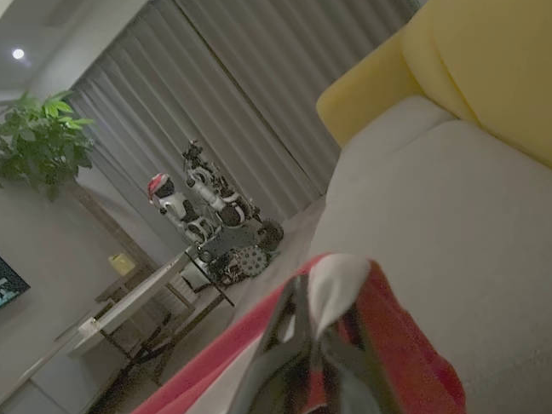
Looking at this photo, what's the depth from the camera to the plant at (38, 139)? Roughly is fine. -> 10 feet
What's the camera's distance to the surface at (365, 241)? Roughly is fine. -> 3 feet
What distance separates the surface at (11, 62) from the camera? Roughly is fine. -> 12 feet
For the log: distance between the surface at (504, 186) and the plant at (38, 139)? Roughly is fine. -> 11 feet
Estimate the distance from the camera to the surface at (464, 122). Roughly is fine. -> 4 feet
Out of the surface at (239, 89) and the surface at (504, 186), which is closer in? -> The surface at (504, 186)
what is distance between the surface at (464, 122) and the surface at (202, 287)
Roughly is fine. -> 9 feet
